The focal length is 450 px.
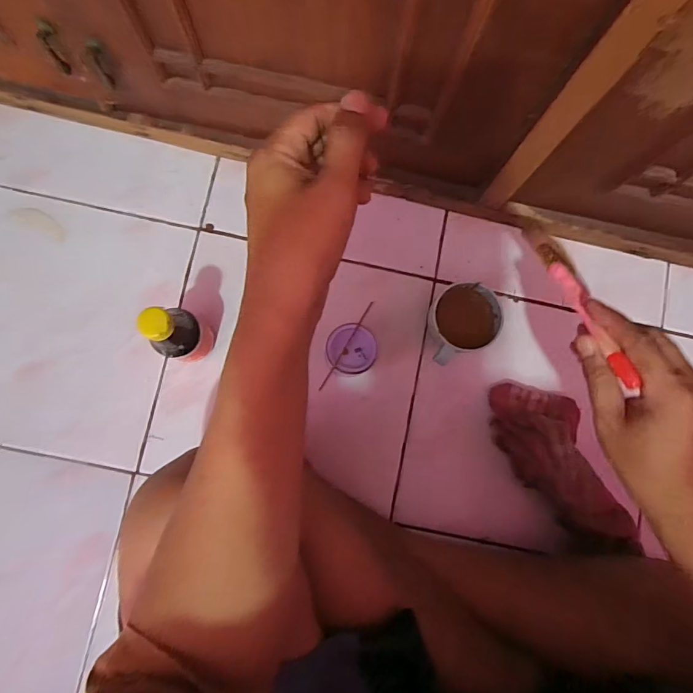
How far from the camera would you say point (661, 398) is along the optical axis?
0.292 meters

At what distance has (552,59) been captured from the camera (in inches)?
13.86

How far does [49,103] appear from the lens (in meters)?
0.509

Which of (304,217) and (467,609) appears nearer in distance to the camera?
(304,217)

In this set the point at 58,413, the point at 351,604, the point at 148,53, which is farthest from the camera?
the point at 58,413

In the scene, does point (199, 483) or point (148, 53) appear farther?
point (148, 53)

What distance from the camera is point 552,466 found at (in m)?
0.463

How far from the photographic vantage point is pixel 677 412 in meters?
0.288

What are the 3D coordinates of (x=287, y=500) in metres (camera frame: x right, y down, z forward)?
(-0.036, 0.095, 0.277)

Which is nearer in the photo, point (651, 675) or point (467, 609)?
point (651, 675)

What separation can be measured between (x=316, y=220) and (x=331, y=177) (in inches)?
0.96

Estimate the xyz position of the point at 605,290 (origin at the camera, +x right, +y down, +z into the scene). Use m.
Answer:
(0.343, -0.074, 0.591)

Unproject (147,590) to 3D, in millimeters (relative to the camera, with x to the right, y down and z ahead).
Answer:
(-119, 145, 267)

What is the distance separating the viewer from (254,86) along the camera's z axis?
447 mm

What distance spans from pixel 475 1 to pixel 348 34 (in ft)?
0.356

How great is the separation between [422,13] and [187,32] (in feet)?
0.666

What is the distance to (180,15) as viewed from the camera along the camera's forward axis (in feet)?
1.203

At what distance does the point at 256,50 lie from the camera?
16.21 inches

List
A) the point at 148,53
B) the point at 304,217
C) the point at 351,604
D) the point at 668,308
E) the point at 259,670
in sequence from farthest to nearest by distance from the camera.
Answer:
the point at 668,308 > the point at 148,53 > the point at 351,604 > the point at 259,670 > the point at 304,217

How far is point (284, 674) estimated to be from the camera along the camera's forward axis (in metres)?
0.301

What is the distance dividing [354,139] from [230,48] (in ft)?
0.851

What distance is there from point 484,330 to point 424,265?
122 millimetres

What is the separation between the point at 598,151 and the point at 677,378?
24.5 cm
